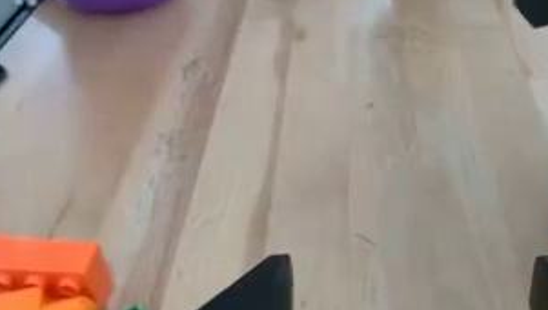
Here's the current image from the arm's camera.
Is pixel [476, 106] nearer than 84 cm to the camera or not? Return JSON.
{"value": true}

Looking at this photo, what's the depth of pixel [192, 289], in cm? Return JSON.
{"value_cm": 30.5}

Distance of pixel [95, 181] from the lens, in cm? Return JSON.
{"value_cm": 37.3}

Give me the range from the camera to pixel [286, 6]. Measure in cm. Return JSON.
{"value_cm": 53.7}

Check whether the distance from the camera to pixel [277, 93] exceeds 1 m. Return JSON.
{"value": false}

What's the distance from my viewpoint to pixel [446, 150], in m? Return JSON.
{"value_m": 0.375}

